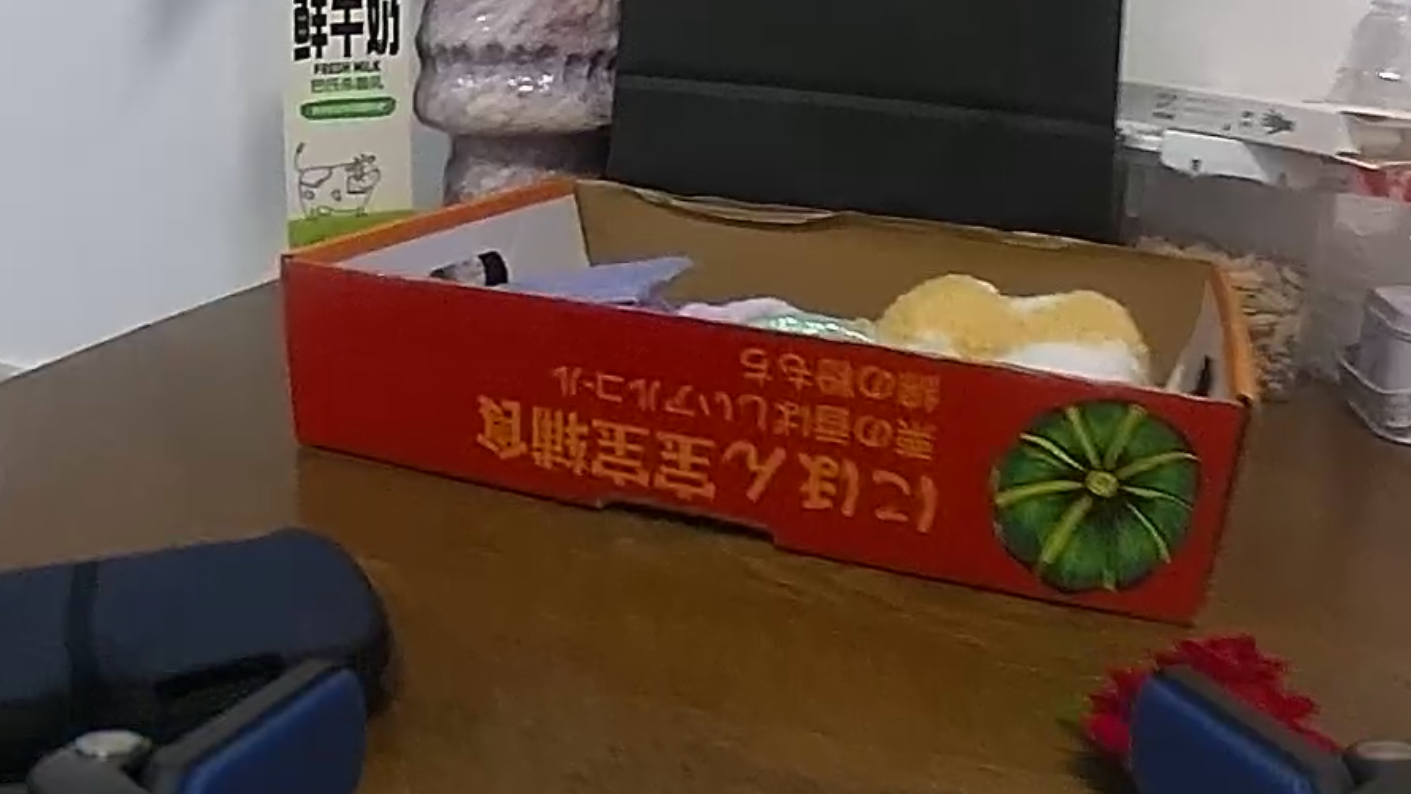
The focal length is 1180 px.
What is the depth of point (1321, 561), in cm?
37.6
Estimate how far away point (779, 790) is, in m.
0.251
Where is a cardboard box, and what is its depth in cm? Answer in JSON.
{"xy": [1007, 480], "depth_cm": 33.2}
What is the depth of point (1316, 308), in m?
0.568
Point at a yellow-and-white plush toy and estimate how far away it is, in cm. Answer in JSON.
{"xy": [955, 316], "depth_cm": 41.9}
